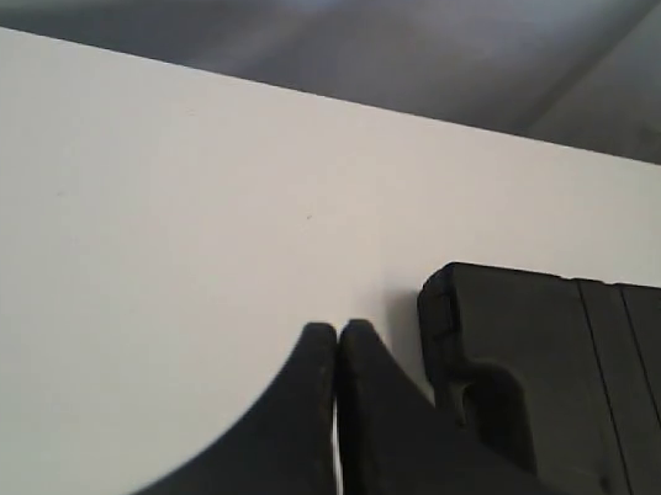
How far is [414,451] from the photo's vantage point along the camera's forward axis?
0.072 metres

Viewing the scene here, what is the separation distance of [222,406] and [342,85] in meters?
0.514

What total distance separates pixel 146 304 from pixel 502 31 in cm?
54.0

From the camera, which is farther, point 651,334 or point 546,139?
point 546,139

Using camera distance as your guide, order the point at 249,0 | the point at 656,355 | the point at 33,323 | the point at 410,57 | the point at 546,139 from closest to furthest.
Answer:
the point at 33,323 → the point at 656,355 → the point at 249,0 → the point at 410,57 → the point at 546,139

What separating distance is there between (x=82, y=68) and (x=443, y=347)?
14.82 inches

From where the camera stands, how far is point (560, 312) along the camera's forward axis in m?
0.455

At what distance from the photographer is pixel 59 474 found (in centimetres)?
36.8

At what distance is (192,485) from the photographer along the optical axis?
6.2cm

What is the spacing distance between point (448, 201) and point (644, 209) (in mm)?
225

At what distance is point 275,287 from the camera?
1.528 ft

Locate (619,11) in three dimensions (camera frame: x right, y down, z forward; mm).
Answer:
(334, -273, 698)

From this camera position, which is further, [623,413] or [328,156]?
[328,156]

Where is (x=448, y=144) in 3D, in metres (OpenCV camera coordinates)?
(0.116, -0.101, 0.594)

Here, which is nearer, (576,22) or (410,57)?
(576,22)

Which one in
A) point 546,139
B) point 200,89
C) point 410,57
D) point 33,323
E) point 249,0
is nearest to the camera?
point 33,323

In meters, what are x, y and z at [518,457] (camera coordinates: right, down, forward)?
(0.120, 0.133, 0.393)

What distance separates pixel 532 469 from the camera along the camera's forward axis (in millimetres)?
387

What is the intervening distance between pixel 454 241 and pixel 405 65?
33.6 centimetres

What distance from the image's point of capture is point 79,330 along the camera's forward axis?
411 millimetres

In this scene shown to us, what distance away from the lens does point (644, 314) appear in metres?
0.478

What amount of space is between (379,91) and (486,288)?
0.442 meters

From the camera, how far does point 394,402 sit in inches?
3.37
